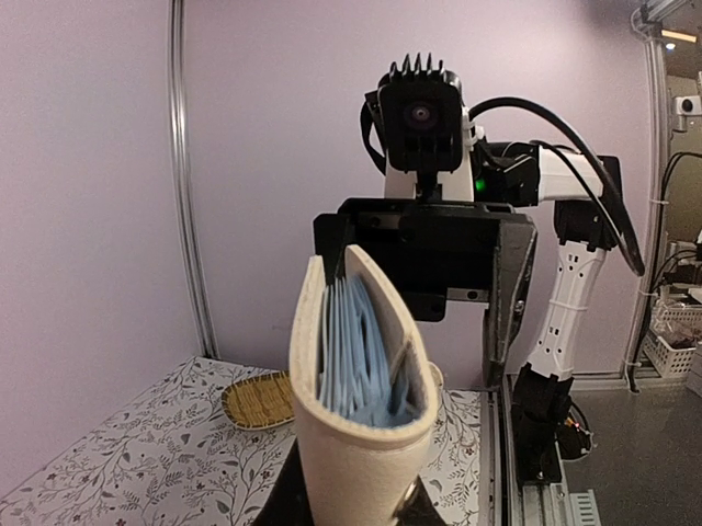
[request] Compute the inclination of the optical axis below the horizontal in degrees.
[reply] ~15°.
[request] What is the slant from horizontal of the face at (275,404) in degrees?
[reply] ~5°.
